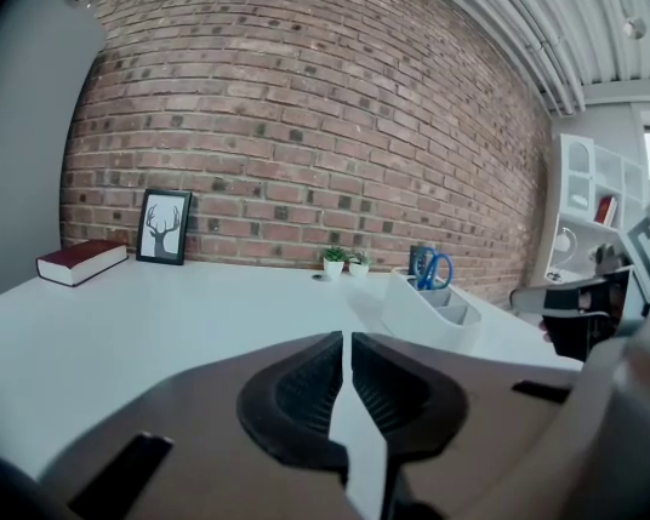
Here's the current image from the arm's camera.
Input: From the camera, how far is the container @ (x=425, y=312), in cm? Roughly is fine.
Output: 23cm
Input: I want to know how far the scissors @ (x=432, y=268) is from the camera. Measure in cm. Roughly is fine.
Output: 28cm
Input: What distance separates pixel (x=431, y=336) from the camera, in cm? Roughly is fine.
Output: 22cm
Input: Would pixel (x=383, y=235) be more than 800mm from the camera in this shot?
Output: no
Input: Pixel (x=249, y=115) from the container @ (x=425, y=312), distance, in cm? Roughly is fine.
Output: 64cm
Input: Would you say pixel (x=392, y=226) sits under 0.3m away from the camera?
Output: no
